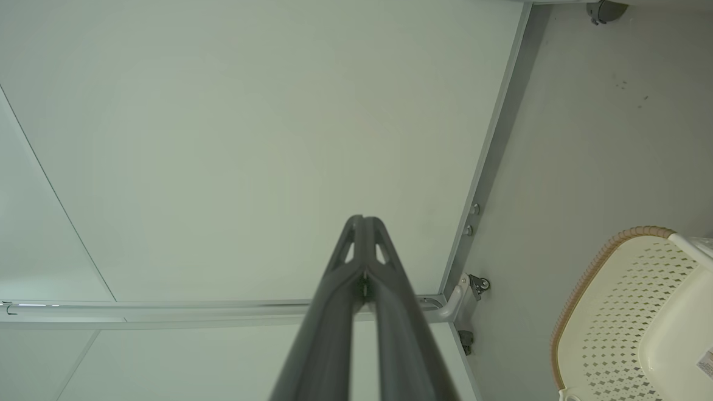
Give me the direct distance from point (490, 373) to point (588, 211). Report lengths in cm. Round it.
60

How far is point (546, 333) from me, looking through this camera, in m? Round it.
0.67

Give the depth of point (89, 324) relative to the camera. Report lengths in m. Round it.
0.89

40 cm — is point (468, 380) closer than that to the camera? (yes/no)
No.

